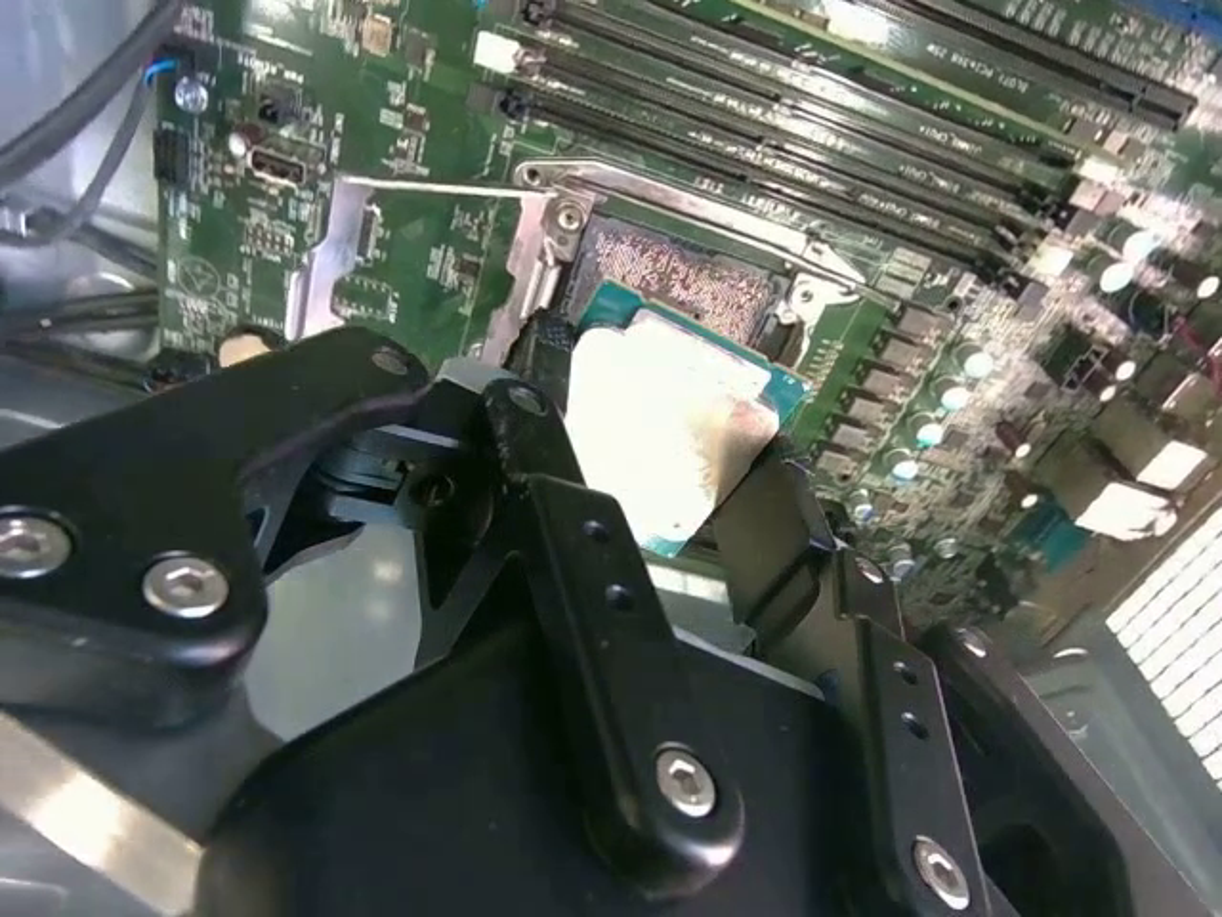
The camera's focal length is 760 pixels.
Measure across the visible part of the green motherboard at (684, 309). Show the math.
Real size ~ 30.3 cm
Endpoints: (163, 309), (1209, 309)
Size in pixels = 1209 - 163 = 1046 px
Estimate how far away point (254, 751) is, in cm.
6.1
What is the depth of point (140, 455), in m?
0.069
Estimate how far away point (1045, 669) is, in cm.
24.1
